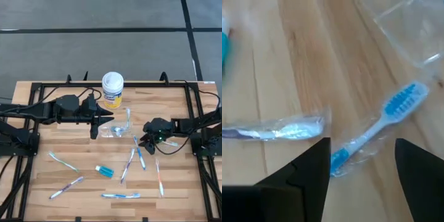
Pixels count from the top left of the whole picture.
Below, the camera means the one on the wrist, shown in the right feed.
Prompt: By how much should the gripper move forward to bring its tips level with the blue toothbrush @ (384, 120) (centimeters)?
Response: 2.6

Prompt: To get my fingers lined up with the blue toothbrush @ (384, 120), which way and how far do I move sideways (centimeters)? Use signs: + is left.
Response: -1.6

